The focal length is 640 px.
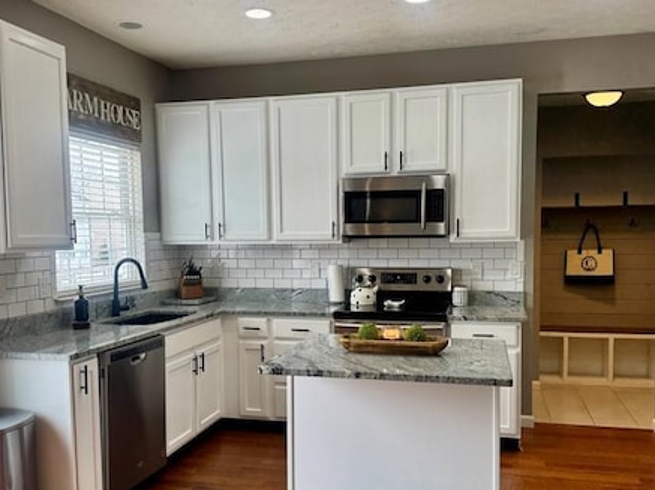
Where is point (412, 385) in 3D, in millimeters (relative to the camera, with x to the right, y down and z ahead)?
(351, 580, 2610)

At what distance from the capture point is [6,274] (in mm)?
3311

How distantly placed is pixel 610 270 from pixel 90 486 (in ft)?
16.5

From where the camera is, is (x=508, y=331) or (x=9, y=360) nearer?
(x=9, y=360)

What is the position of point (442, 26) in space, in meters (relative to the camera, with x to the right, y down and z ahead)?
(0.72, -1.36, 4.11)

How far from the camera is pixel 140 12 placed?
12.4 ft

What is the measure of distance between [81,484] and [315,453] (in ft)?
3.71

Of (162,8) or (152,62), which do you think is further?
(152,62)

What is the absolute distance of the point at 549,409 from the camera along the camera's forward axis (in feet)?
16.5

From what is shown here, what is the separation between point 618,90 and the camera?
14.5 ft

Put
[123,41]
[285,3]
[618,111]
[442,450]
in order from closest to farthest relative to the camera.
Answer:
[442,450] → [285,3] → [123,41] → [618,111]

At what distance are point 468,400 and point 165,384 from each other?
189 cm

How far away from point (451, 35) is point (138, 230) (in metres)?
2.54

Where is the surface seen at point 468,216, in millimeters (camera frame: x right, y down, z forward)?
(947, -187, 4347)

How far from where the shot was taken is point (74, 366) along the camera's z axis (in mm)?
2871

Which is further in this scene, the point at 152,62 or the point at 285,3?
the point at 152,62

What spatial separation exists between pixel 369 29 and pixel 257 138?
110 cm

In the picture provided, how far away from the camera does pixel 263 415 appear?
4506 mm

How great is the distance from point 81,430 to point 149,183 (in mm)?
2272

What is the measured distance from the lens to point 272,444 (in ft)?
14.0

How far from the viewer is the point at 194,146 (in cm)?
478

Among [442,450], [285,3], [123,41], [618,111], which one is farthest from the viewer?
[618,111]

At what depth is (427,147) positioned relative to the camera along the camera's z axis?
173 inches
